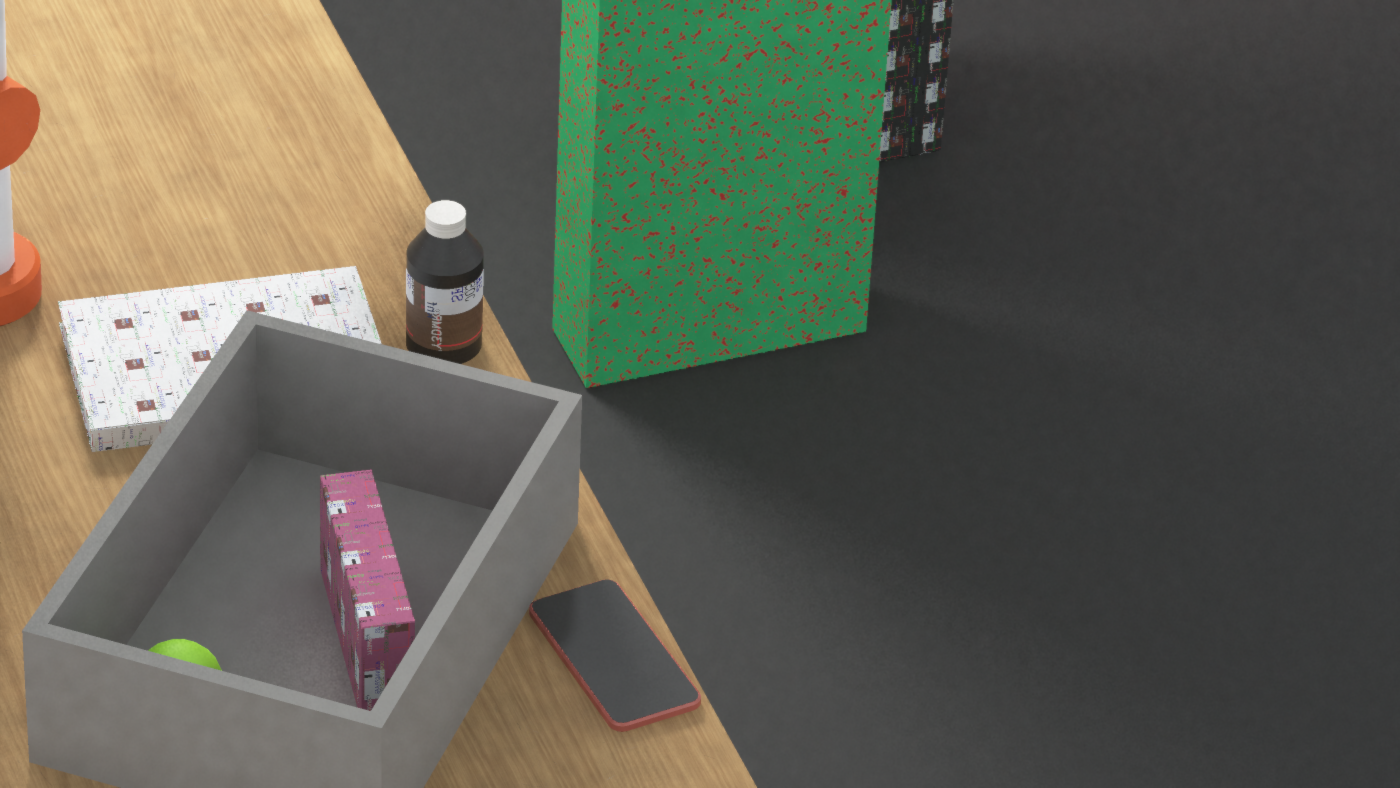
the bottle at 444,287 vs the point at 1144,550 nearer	the bottle at 444,287
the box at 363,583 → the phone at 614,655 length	0.6 ft
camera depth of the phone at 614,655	12.0 ft
